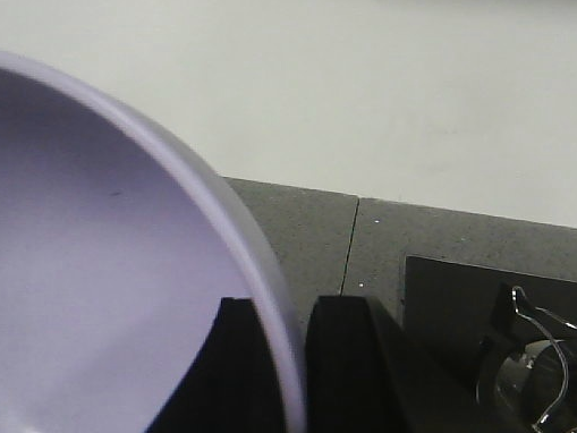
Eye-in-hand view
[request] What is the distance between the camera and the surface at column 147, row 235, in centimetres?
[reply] ~15.0 cm
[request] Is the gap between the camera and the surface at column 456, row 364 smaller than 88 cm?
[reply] Yes
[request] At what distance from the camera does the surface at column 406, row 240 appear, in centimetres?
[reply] ~61.9 cm
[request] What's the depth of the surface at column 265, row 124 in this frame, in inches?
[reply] ~25.9 in
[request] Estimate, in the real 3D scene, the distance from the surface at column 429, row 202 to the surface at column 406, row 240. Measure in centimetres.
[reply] ~8.0 cm
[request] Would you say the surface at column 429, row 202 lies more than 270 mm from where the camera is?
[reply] Yes
